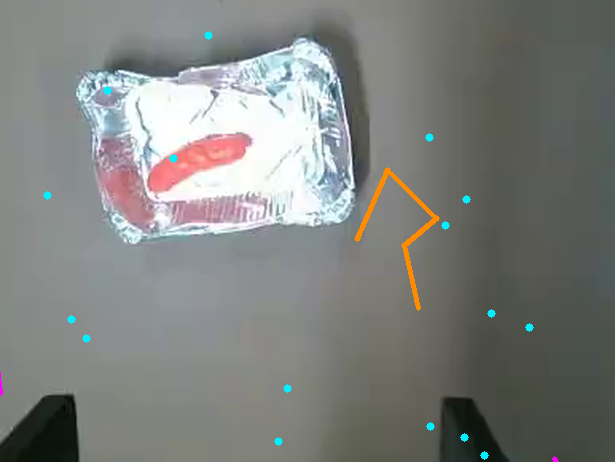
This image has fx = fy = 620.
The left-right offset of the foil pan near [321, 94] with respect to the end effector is 2 centimetres to the right.
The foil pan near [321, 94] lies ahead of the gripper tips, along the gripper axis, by 39 centimetres.
